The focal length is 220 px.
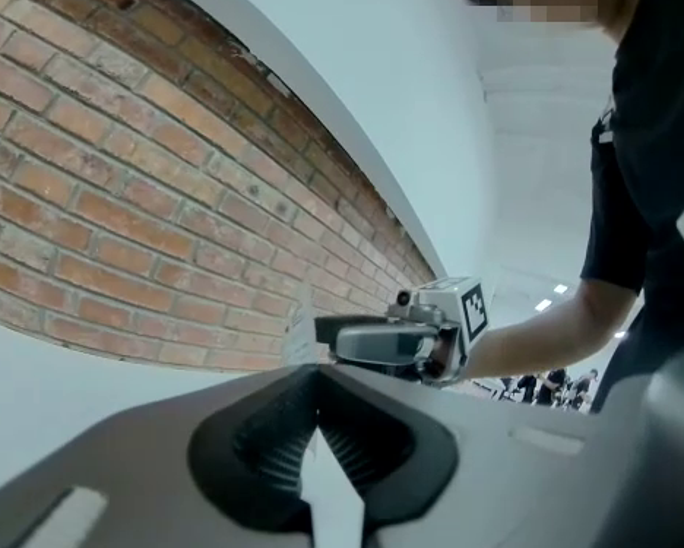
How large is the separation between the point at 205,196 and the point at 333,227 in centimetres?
38.1

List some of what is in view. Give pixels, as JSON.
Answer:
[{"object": "packet", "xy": [295, 336]}]

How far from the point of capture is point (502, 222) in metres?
2.588

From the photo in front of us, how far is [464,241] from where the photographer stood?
4.638 feet

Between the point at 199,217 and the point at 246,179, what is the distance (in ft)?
0.424

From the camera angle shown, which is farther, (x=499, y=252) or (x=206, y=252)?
(x=499, y=252)

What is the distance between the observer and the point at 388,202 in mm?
746

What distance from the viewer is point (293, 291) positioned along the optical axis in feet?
2.002

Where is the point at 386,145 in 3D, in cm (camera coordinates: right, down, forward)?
(12.1, -33.0, 51.4)

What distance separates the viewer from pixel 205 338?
0.446m

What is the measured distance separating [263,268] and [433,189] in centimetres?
69.8

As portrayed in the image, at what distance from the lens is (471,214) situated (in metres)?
1.409

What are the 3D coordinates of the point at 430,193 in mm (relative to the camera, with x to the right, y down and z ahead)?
(343, -304, 790)

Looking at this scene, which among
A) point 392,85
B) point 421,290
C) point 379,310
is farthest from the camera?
point 379,310

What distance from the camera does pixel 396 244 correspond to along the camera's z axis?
3.231ft

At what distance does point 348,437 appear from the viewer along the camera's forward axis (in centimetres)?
8.4

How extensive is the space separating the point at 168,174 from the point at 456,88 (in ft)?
4.034

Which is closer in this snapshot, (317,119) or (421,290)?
(421,290)
